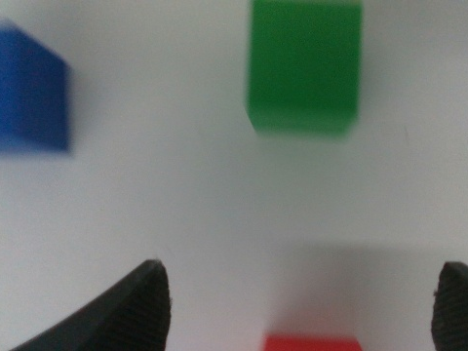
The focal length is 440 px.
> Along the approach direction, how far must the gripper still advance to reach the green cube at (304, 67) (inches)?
3.8 inches
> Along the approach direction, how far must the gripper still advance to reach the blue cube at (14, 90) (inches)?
3.8 inches
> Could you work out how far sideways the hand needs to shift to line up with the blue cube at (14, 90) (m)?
0.123 metres left
